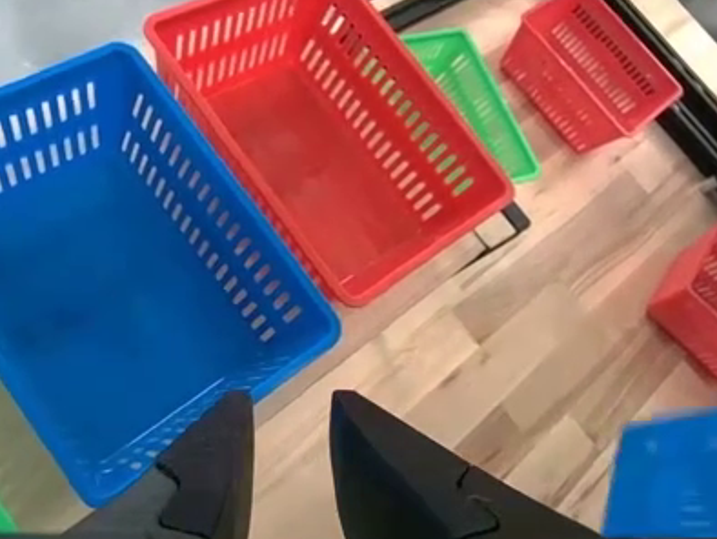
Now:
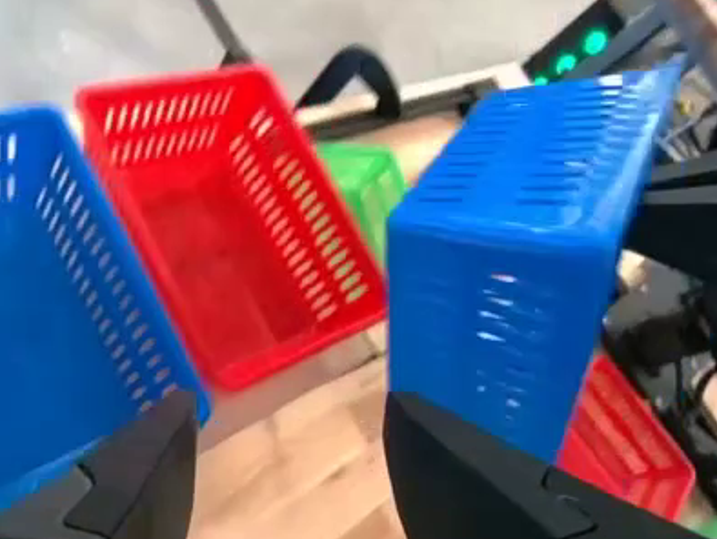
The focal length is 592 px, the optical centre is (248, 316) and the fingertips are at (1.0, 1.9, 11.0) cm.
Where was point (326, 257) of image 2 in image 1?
[423, 155]
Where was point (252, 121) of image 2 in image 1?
[323, 20]
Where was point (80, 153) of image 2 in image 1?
[161, 88]
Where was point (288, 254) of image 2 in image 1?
[381, 156]
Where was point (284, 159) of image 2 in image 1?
[363, 56]
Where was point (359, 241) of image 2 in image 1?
[462, 130]
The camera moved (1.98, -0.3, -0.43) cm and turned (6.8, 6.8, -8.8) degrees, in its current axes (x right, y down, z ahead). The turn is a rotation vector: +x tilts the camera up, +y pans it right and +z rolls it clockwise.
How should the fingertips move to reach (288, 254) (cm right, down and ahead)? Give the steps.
Match in image 1: (381, 156)
Lens distortion: small
With the camera's turn undone = (381, 156) rotated by (-6.8, -6.8, 8.8) degrees = (323, 248)
Shift in x = 323 - 288 = 35 px
Pixels from centre = 323 - 248 = 75 px
Depth = (focal length · move right - pixels from centre · move ahead) / shift = (592 · 1.98 - 75 · (-0.43)) / 35 = (1172.16 - (-32.25)) / 35 = 1204.41 / 35 = 34.4 cm
Right of the camera = (x - centre x) · depth / focal length = (288 - 248) · 34.4 / 592 = 2.3 cm
Down from the camera = (y - centre y) · depth / focal length = (254 - 316) · 34.4 / 592 = -3.6 cm
Offset = (right, down, depth) - fingertips = (2.3, -3.6, 34.4) - (1.0, 1.9, 11.0) = (1.3, -5.5, 23.4) cm
Is that point where the fingertips would close? no
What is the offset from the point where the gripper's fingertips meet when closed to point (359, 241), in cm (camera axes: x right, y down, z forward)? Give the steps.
Match in image 1: (462, 130)
Lens distortion: small
With the camera's turn undone = (462, 130) rotated by (-6.8, -6.8, 8.8) degrees = (400, 237)
Shift in x = 400 - 359 = 41 px
Pixels from centre = 400 - 248 = 152 px
Depth = (focal length · move right - pixels from centre · move ahead) / shift = (592 · 1.98 - 152 · (-0.43)) / 41 = (1172.16 - (-65.36)) / 41 = 1237.52 / 41 = 30.2 cm
Right of the camera = (x - centre x) · depth / focal length = (359 - 248) · 30.2 / 592 = 5.7 cm
Down from the camera = (y - centre y) · depth / focal length = (241 - 316) · 30.2 / 592 = -3.8 cm
Offset = (right, down, depth) - fingertips = (5.7, -3.8, 30.2) - (1.0, 1.9, 11.0) = (4.7, -5.7, 19.2) cm
Is that point where the fingertips would close? no
